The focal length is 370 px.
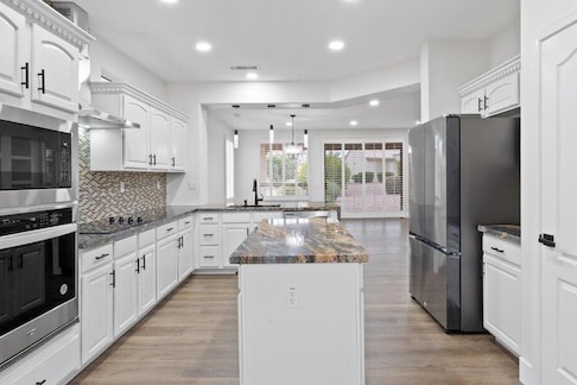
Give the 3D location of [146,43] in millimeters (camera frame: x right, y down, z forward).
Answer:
(-1531, -1614, 3945)

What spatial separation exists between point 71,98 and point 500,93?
3283mm

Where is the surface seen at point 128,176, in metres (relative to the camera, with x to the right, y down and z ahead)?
(-1.91, -0.20, 4.45)

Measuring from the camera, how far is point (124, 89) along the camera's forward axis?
3.66 metres

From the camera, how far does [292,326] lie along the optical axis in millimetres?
1975

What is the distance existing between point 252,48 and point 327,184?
7.30m

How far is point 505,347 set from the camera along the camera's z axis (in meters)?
2.84

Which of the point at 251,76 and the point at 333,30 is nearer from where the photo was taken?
the point at 333,30

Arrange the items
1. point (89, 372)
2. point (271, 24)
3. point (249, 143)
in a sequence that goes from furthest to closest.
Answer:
point (249, 143), point (271, 24), point (89, 372)

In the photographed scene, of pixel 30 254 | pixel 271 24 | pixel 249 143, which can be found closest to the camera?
pixel 30 254

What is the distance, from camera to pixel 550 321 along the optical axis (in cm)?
209

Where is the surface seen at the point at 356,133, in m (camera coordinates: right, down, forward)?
(2.06, -1.79, 11.02)

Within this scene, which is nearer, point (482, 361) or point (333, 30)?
point (482, 361)

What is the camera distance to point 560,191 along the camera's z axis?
198 centimetres

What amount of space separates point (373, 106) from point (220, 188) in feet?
12.7

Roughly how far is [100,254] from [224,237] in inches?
97.5

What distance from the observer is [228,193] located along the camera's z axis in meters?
9.42

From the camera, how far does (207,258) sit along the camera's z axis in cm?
513

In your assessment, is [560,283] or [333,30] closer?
[560,283]

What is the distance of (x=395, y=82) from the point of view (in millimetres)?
4772

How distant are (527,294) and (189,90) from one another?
4.99m

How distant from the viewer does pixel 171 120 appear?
16.1 feet

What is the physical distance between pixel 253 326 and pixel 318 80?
4.39 meters
